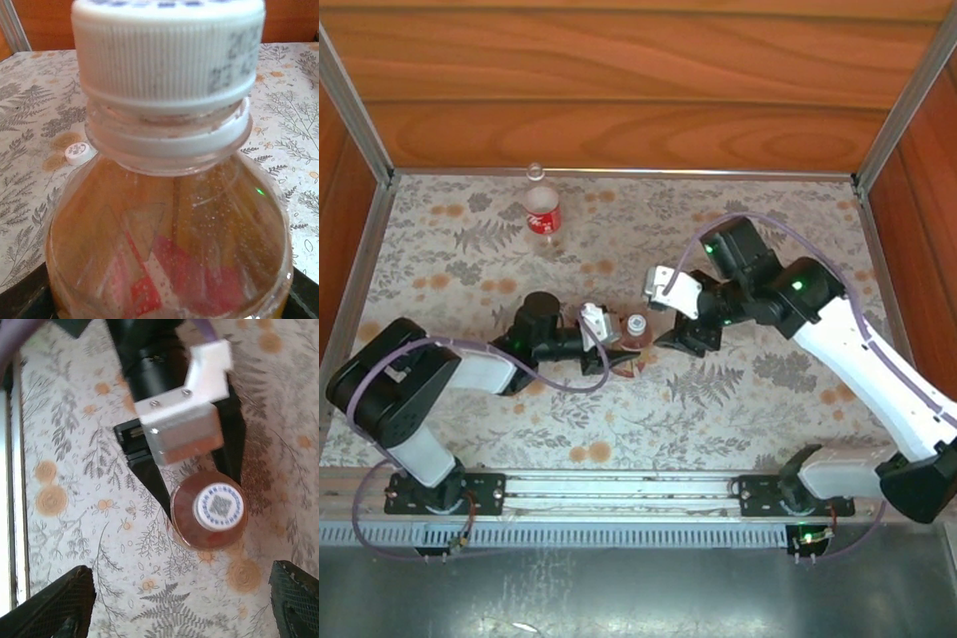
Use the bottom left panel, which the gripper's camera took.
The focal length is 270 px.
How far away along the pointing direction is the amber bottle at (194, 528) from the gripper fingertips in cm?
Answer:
9.1
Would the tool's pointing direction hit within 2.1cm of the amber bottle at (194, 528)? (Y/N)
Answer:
N
